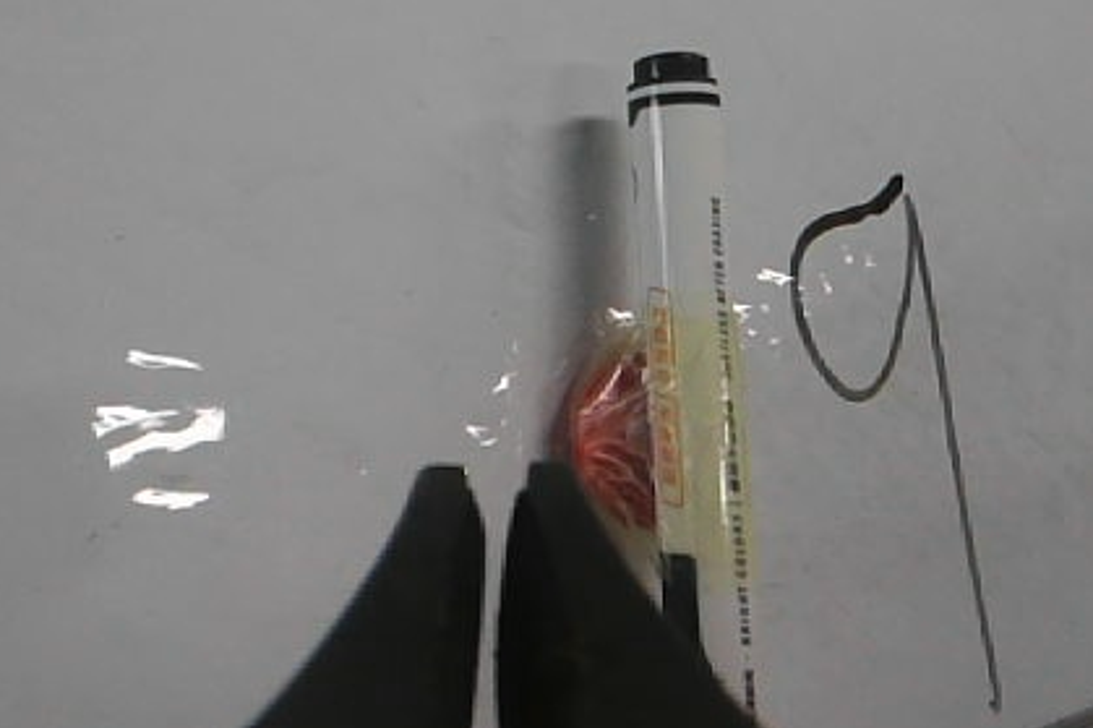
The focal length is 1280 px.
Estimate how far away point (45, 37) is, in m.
0.184
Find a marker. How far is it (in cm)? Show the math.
Position in the image: (695, 377)
Edge pixels: (648, 386), (742, 379)
Size in the image = √((742 − 648)² + (386 − 379)²) = 94 px
Physical size ≈ 1.6 cm
Distance = focal length × physical size ÷ size in the image = 1280 × 1.6 ÷ 94 = 21.8 cm
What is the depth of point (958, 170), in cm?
28.4
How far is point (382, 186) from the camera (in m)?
0.210
